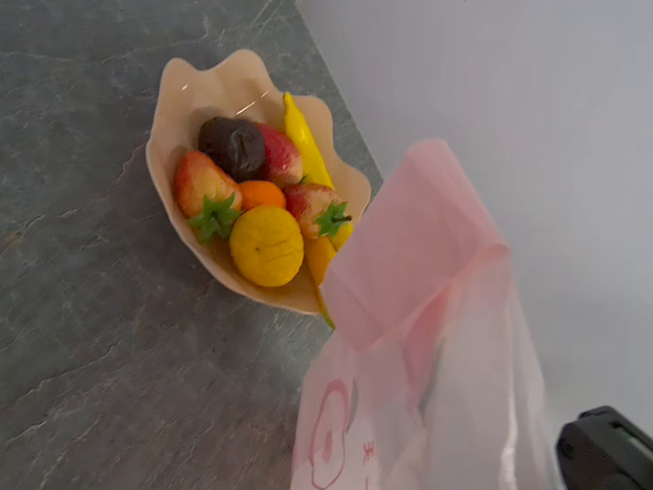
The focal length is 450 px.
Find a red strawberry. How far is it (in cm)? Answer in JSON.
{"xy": [313, 202], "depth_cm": 42.1}
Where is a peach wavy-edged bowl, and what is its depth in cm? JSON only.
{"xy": [230, 89], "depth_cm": 44.5}
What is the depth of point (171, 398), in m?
0.364
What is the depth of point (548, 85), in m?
0.550
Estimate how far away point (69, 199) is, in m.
0.353
